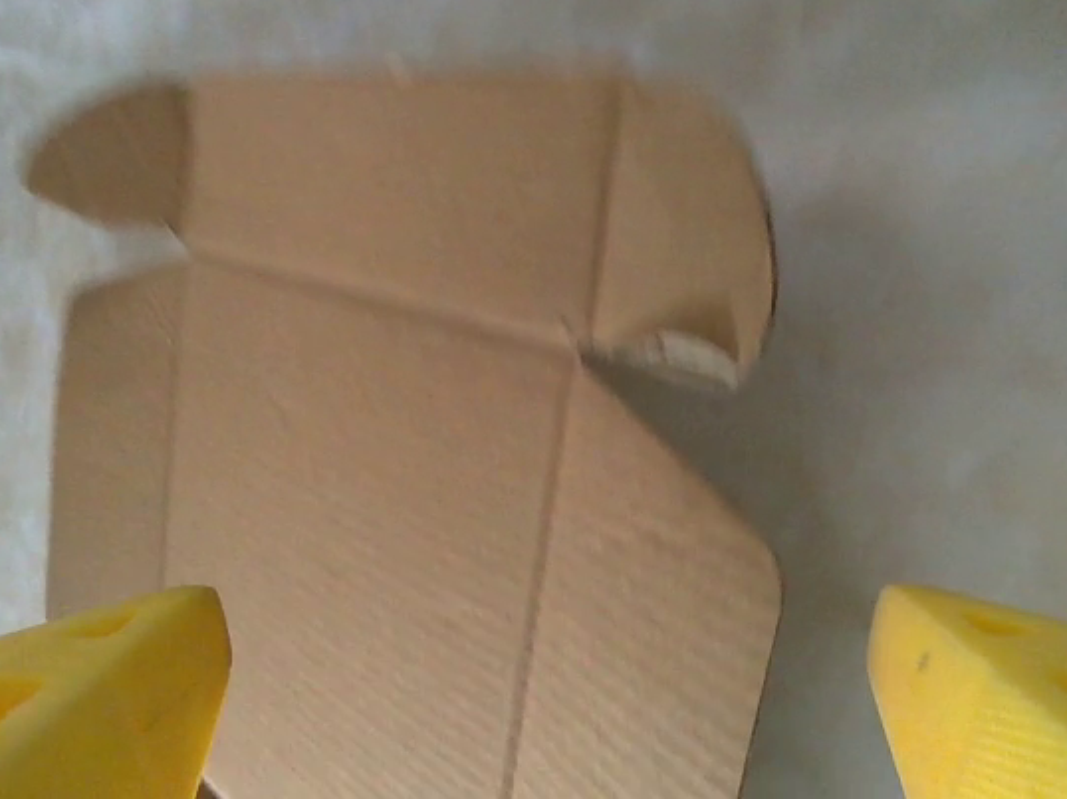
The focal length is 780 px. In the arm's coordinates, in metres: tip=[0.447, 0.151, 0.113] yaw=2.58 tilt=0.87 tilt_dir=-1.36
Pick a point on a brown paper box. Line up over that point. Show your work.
Brown paper box: at (340, 421)
Where the gripper would land: (728, 570)
Gap right in the image ≈ -0.096 m
Gap up in the image ≈ 0.026 m
Image right, in the arm's axes = (cos(yaw), sin(yaw)) = (cos(2.58), sin(2.58)) = (-0.846, 0.533)
Image up, in the arm's axes = (-sin(yaw), cos(yaw)) = (-0.533, -0.846)
Move = gap right × image right + gap up × image up = -0.096 × (-0.846, 0.533) + 0.026 × (-0.533, -0.846) = (0.067, -0.073) m
New position = tip + move = (0.447, 0.151) + (0.067, -0.073) = (0.514, 0.078) m
Length of the move = √(0.067² + (-0.073)²) = 0.099 m
Lined up before the move (within 0.02 m)? 0.099 ≥ 0.02, so no
